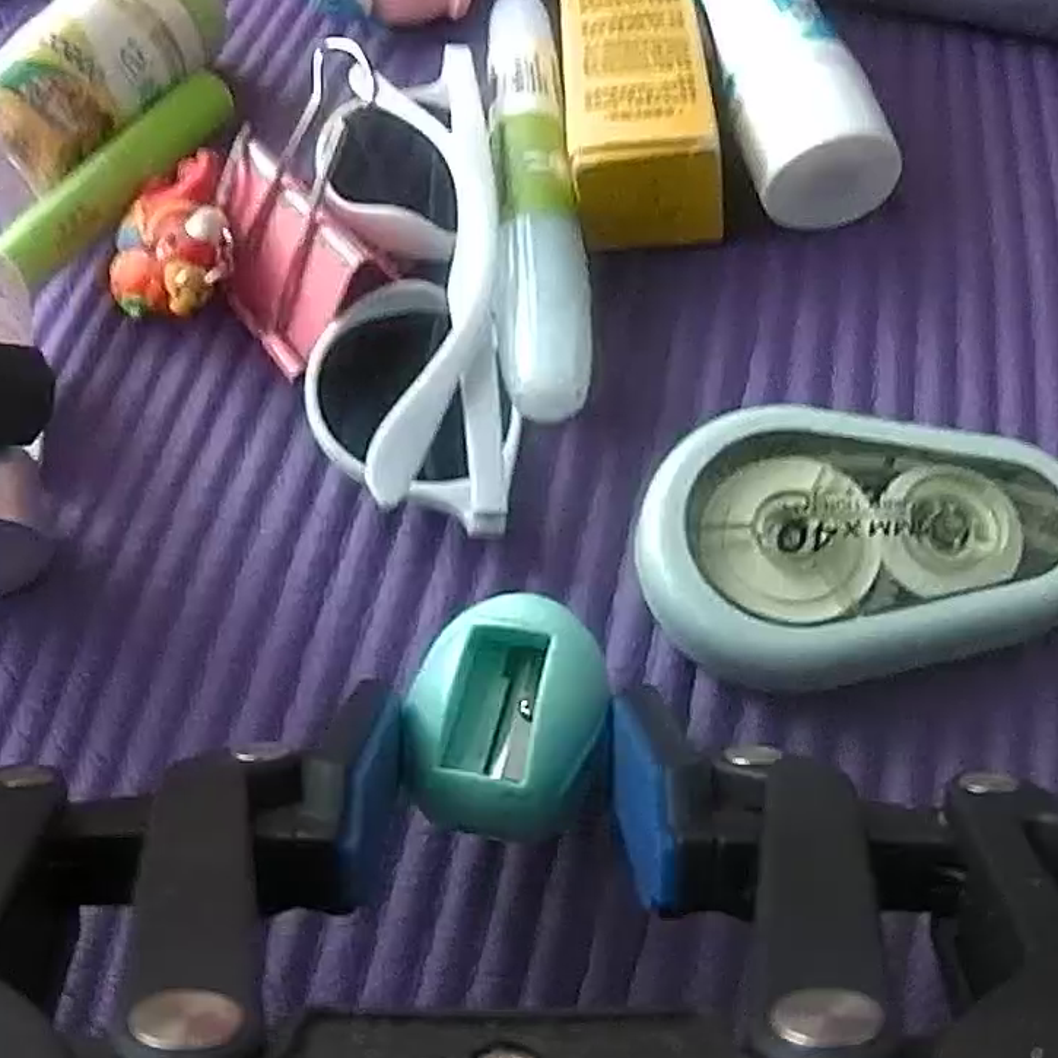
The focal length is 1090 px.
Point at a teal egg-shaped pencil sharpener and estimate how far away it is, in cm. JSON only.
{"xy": [507, 743], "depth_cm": 13.0}
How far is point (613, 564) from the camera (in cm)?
19.4
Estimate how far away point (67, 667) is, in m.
0.20
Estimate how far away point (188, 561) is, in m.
0.20
